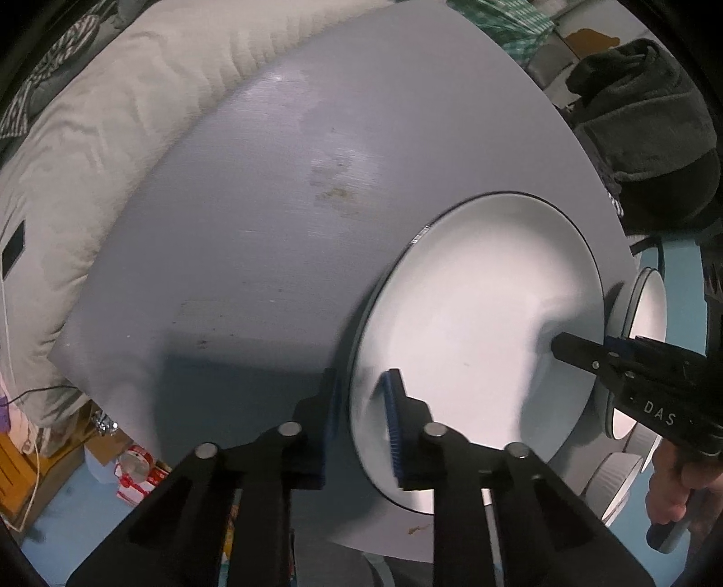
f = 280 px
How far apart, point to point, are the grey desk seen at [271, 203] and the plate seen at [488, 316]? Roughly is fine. 5in.
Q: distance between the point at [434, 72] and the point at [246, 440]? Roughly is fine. 9in.
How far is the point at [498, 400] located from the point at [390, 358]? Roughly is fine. 3in.
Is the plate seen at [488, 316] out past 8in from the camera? No.
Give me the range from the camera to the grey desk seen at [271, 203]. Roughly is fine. 4in.
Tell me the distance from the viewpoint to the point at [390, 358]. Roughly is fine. 5in.
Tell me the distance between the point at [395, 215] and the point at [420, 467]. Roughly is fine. 4in.
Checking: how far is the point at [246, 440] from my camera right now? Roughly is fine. 5in.
